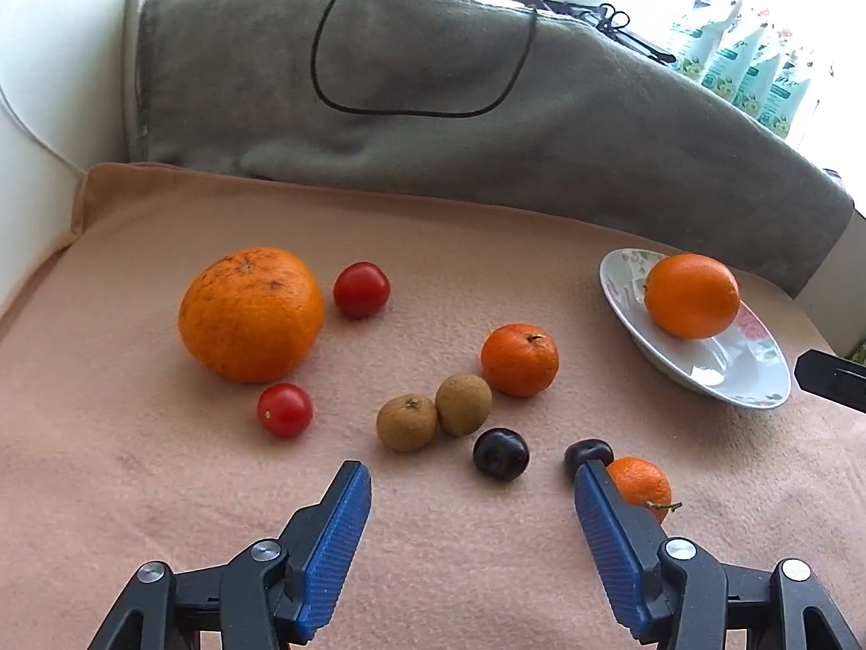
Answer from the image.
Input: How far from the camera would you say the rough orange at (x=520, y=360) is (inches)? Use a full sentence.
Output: The rough orange at (x=520, y=360) is at a depth of 8.1 inches.
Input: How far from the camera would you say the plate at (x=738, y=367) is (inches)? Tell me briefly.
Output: The plate at (x=738, y=367) is at a depth of 11.3 inches.
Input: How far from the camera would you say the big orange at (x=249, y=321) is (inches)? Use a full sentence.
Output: The big orange at (x=249, y=321) is at a depth of 6.2 inches.
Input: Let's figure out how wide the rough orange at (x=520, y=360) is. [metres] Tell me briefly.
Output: The rough orange at (x=520, y=360) measures 0.040 metres across.
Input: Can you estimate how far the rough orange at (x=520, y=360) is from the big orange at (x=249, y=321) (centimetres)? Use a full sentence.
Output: The rough orange at (x=520, y=360) lies at a distance from the big orange at (x=249, y=321) of about 12.8 centimetres.
